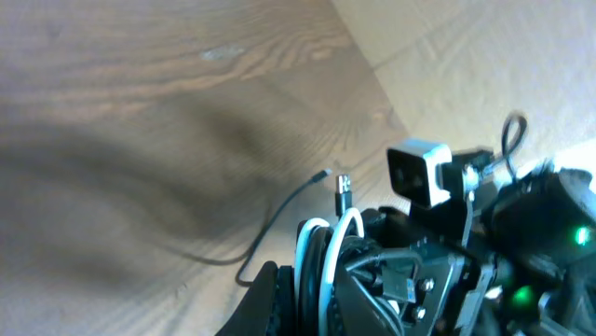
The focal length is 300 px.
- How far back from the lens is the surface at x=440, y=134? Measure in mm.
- 791 mm
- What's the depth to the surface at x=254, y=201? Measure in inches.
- 14.5 in
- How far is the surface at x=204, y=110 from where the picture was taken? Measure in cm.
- 36.3 cm
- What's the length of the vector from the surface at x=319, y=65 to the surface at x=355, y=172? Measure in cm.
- 23.4 cm
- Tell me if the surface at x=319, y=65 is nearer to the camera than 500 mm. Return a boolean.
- false
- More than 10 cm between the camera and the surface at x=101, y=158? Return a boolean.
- true
